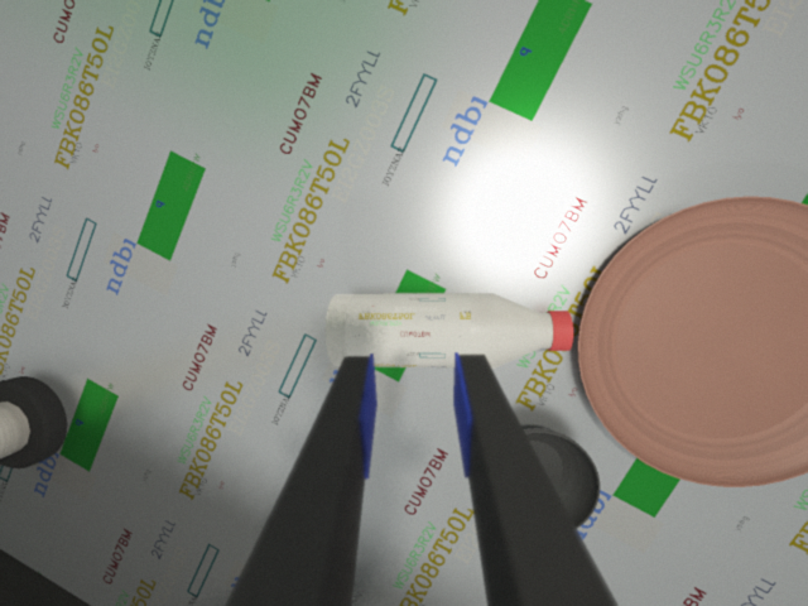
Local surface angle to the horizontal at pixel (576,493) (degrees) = 47
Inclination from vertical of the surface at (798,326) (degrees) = 90
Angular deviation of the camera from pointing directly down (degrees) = 10
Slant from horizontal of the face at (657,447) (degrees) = 21
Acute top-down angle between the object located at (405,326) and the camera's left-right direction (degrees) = 1
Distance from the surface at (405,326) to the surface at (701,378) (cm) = 23.7
